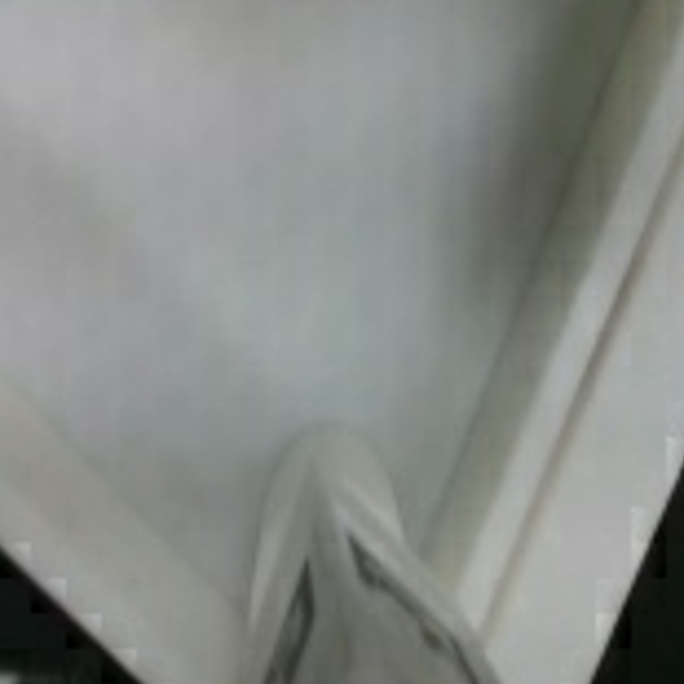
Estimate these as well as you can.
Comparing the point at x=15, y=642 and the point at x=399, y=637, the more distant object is the point at x=15, y=642.
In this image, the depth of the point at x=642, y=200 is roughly 129 mm.
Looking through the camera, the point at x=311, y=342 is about 156 mm away.
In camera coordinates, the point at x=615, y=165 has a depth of 133 mm.
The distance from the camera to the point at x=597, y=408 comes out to 132 mm.
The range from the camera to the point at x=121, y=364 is 155 mm.
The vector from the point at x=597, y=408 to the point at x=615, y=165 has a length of 26 mm.
